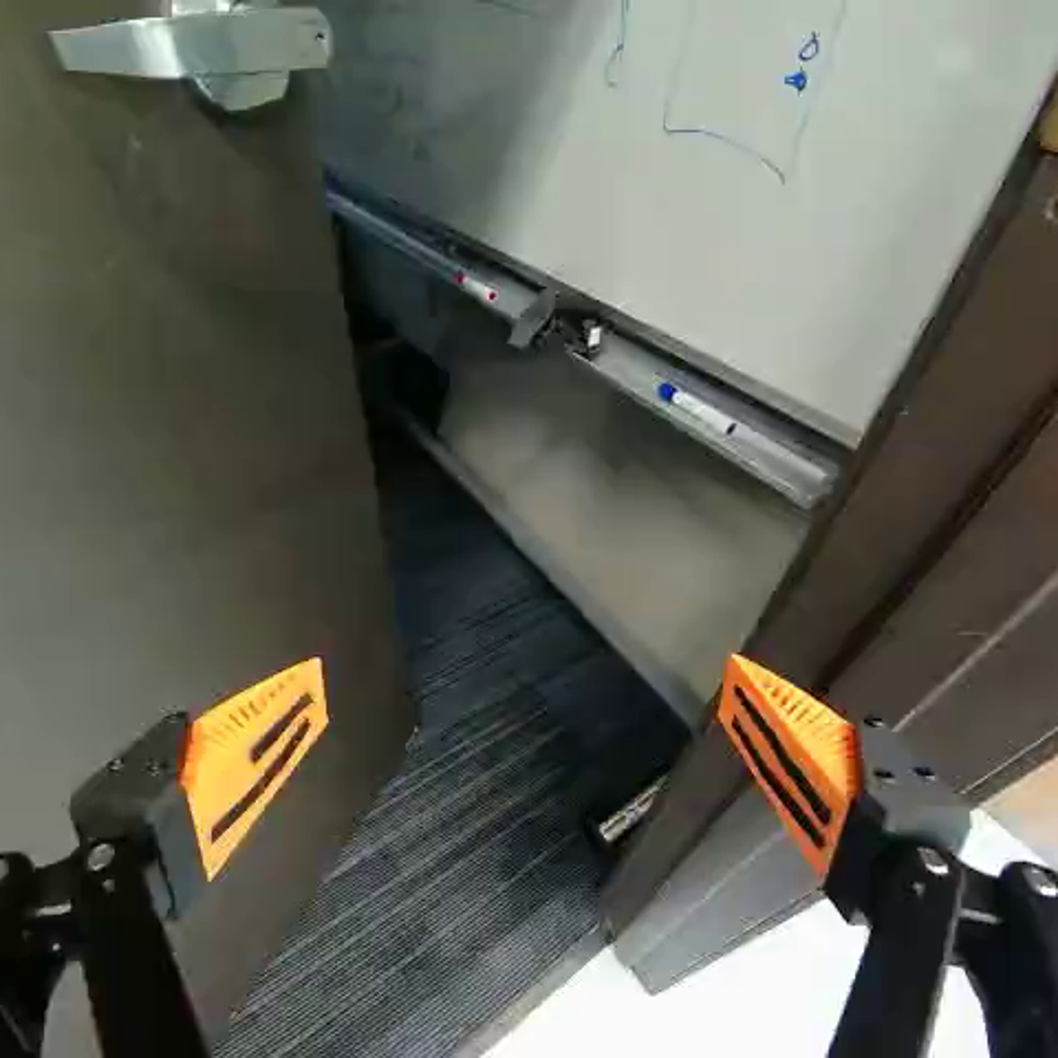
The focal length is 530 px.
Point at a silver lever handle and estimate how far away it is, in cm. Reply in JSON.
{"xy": [236, 54], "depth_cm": 25.1}
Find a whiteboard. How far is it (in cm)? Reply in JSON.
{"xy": [765, 177], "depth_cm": 50.7}
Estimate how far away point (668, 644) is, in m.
1.107
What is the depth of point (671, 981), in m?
0.677
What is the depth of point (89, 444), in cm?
30.7
